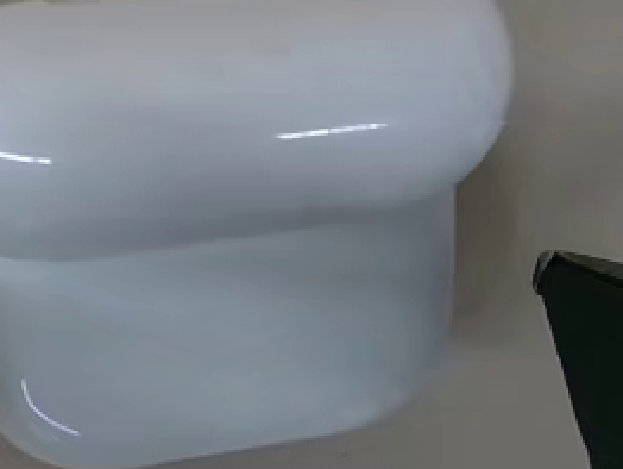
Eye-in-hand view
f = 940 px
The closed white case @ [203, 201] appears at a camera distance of 80 mm.
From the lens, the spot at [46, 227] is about 79 mm away.
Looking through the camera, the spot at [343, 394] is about 101 mm away.
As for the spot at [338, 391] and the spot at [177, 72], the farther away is the spot at [338, 391].
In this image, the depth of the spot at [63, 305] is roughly 90 mm.
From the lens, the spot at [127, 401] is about 94 mm away.
